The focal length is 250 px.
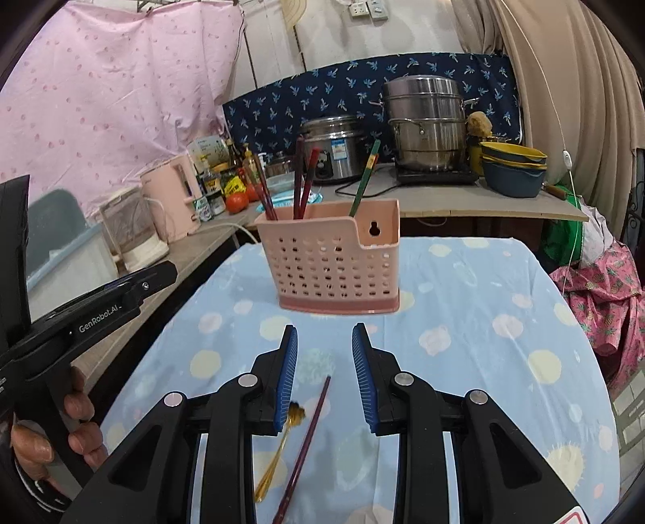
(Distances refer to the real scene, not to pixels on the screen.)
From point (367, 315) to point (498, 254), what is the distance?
0.301 metres

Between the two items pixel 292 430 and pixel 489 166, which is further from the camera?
pixel 489 166

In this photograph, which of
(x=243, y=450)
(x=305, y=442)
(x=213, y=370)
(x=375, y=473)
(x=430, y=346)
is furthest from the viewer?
(x=213, y=370)

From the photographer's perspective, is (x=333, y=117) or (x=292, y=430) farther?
(x=333, y=117)

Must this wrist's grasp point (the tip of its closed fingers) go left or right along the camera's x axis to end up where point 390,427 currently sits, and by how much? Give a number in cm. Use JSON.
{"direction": "right", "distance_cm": 1.9}

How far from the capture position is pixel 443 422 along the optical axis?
0.063m

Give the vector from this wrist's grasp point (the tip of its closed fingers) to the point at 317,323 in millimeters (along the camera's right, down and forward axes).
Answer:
(-10, 37, 214)

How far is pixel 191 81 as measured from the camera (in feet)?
2.508

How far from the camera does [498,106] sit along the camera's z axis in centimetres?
67.3

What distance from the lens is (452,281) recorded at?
365mm

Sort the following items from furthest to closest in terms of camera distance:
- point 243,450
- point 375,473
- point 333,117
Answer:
point 333,117, point 375,473, point 243,450

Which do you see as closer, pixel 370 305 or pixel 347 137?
pixel 370 305

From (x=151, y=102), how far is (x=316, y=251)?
3.254 ft

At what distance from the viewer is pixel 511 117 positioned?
2.173 ft

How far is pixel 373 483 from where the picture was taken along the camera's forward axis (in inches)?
6.20

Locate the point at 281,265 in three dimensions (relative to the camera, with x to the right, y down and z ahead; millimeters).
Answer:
(-60, -7, 345)

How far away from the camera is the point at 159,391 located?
10.51 inches

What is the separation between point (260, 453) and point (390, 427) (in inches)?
8.25

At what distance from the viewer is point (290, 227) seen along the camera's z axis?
0.302 m

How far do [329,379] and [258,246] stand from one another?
1.393 ft

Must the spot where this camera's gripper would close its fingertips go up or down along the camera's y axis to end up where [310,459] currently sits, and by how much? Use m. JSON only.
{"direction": "down", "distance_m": 0.142}

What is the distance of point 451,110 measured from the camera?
57.3 centimetres

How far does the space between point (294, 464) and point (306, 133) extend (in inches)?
37.48

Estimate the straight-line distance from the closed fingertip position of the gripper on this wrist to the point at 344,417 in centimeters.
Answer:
14.7

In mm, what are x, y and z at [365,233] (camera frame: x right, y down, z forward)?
(57, -52, 347)

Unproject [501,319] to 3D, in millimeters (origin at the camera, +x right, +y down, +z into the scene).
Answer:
(243, 67, 275)

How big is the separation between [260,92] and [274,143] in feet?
0.951
